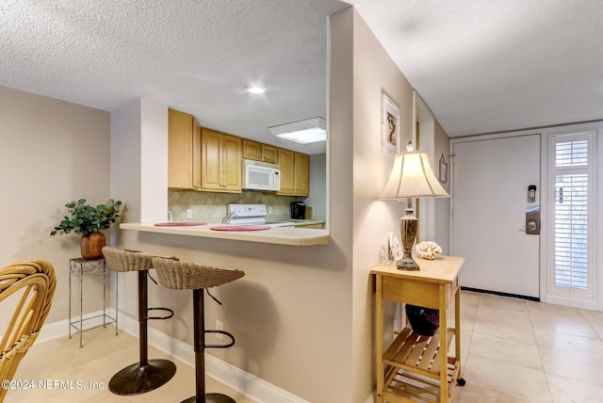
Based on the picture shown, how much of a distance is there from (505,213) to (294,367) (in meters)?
3.57

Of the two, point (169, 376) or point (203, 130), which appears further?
point (203, 130)

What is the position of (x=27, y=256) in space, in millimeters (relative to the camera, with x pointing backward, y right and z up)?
(-2475, -2339, -471)

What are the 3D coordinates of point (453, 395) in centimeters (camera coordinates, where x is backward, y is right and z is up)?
(-184, 97, -124)

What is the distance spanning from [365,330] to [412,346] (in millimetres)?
438

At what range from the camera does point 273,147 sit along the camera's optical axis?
447 centimetres

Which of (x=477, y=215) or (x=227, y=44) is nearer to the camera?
(x=227, y=44)

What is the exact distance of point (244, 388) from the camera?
1.84 m

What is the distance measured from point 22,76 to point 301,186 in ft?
11.9

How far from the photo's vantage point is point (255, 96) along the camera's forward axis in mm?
2500

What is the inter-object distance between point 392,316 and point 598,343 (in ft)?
6.74

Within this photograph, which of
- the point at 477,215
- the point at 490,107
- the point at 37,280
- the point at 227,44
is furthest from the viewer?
the point at 477,215

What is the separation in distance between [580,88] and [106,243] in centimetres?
449

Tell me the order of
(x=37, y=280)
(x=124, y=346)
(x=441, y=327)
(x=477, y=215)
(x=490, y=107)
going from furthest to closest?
(x=477, y=215) → (x=490, y=107) → (x=124, y=346) → (x=441, y=327) → (x=37, y=280)

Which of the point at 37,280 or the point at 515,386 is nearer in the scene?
the point at 37,280

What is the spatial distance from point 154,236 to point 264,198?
2447 millimetres

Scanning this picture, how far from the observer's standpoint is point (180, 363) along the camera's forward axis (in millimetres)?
2203

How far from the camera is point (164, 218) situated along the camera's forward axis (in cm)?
280

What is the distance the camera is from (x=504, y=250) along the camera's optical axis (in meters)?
3.83

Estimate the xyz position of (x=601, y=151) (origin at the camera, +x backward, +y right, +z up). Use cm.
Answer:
(-328, 340, 57)

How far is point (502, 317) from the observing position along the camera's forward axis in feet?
10.1

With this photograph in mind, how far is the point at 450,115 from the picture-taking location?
3123mm

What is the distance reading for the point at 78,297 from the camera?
2.73 metres
